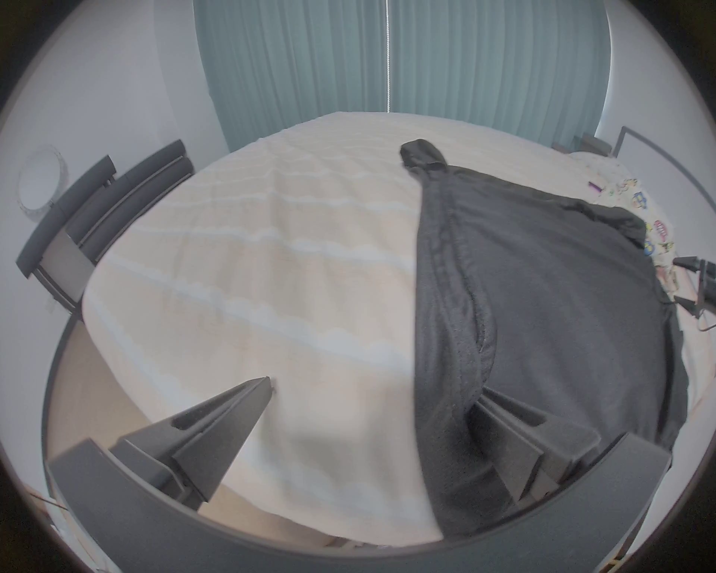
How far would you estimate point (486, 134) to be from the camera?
56.3 cm

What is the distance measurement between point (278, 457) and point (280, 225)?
0.615ft

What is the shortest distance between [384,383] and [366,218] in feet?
0.472

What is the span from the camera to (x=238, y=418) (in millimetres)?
60

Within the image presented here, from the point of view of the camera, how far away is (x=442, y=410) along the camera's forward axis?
0.262 ft

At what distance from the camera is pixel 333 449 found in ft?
0.253

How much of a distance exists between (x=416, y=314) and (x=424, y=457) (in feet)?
0.260

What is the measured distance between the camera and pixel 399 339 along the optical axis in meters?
0.110

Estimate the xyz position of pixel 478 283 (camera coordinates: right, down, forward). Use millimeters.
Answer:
(87, -2, 125)

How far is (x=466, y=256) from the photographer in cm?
14.1

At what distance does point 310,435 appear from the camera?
0.081 metres

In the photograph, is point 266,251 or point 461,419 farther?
point 266,251

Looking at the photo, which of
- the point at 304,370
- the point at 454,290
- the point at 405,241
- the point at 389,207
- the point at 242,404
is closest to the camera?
the point at 242,404

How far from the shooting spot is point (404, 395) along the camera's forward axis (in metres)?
0.091

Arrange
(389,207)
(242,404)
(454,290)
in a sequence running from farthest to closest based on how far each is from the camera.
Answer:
1. (389,207)
2. (454,290)
3. (242,404)

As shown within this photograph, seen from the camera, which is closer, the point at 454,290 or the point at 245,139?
the point at 454,290

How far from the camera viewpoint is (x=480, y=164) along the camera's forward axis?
0.963ft

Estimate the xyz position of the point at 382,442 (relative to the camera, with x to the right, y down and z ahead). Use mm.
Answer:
(12, 76, 78)

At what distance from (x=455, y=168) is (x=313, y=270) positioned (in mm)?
266

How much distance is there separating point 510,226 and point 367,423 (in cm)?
21.7

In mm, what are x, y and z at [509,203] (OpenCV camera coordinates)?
(196, -107, 196)

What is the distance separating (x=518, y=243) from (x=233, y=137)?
2411mm

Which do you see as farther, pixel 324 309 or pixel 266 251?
pixel 266 251
